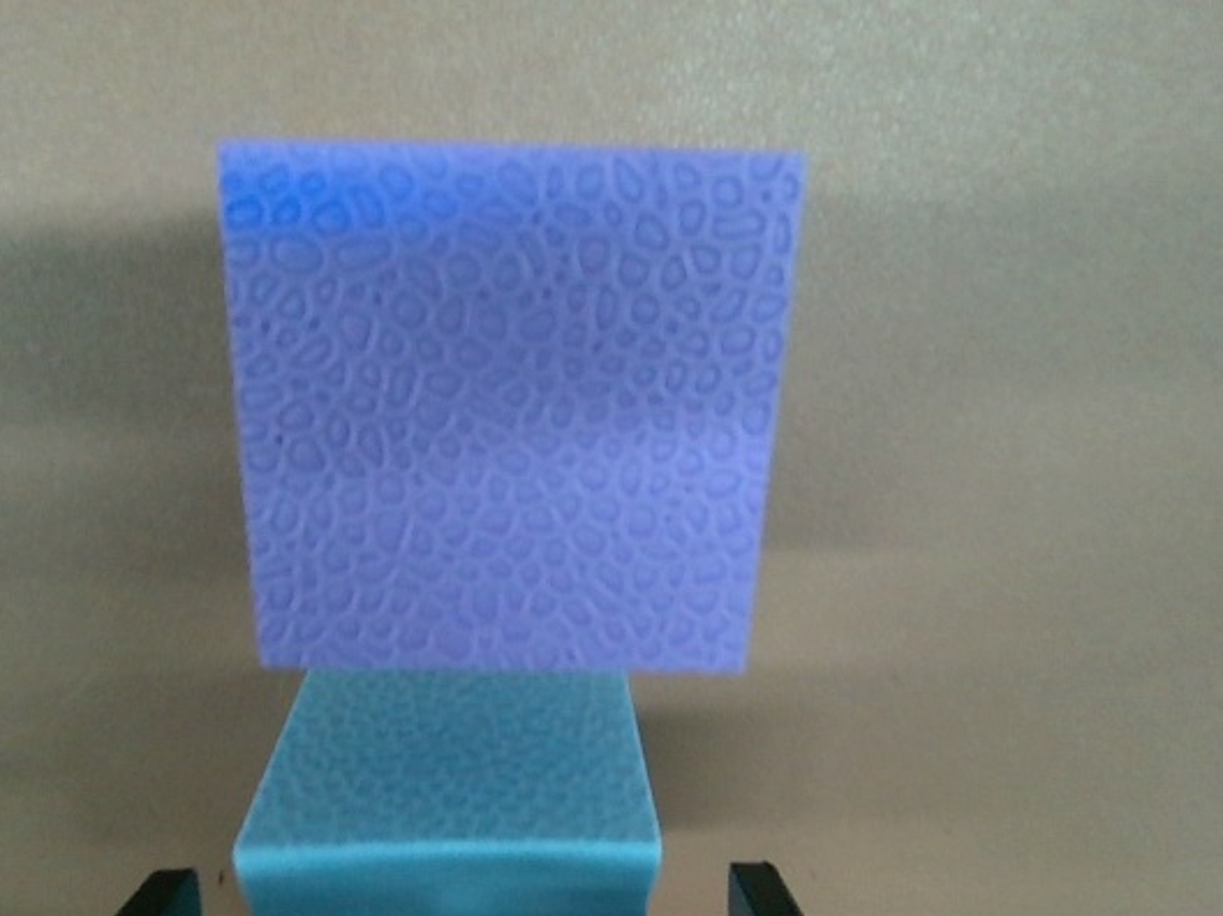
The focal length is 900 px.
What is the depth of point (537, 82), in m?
0.14
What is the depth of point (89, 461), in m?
0.16
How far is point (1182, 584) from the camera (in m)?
0.17
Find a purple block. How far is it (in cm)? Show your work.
Pixel: (507, 352)
Edges: (238, 403), (772, 414)
Size in pixels = √((772 - 238)² + (414 - 403)²) = 534 px
Physical size ≈ 5.7 cm
Depth = focal length × physical size / size in pixels = 900 × 5.7 / 534 = 9.6 cm
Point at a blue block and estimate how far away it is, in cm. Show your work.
Pixel: (445, 857)
Edges: (243, 890), (650, 890)
Size in pixels = 650 - 243 = 407 px
Physical size ≈ 5.3 cm
Depth = focal length × physical size / size in pixels = 900 × 5.3 / 407 = 11.7 cm
